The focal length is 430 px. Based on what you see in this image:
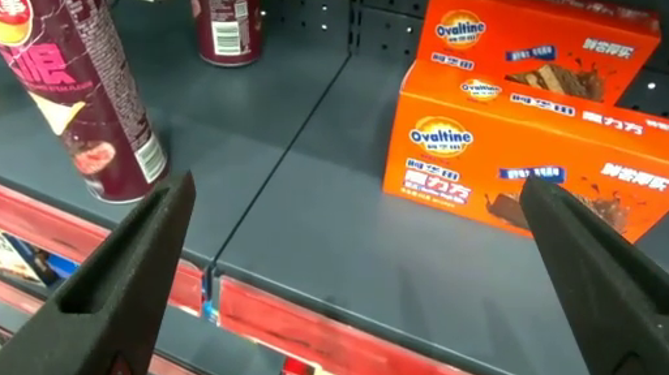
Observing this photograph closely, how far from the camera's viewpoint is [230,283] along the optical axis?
28.7 cm

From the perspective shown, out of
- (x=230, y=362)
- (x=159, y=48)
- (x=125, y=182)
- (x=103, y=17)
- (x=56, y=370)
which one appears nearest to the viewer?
(x=56, y=370)

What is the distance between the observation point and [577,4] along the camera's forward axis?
0.340 m

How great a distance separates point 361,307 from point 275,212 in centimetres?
9.8

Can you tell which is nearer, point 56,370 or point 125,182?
point 56,370

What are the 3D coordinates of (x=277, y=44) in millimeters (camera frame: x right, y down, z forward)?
(-61, -154, 465)

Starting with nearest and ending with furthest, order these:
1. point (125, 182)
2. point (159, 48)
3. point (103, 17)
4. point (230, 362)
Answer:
point (103, 17), point (125, 182), point (159, 48), point (230, 362)

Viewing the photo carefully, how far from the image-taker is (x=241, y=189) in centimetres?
33.9

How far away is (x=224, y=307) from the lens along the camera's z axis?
298 mm

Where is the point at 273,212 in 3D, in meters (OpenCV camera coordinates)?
(-0.046, 0.020, 0.325)

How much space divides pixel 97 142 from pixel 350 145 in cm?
19.4

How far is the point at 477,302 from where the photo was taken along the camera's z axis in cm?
28.4

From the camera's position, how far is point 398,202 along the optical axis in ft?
1.097

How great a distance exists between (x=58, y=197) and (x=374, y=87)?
0.292 meters

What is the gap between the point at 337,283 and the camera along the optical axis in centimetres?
29.0

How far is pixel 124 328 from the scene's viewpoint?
0.080 metres

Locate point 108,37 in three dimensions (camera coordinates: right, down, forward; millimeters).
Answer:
(-130, -87, 249)

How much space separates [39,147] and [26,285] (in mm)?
472

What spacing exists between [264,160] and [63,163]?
16.8cm

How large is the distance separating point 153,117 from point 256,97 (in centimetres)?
9.6

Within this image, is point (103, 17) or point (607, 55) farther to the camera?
point (607, 55)

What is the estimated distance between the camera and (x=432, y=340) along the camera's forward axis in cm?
26.6

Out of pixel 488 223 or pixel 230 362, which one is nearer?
pixel 488 223
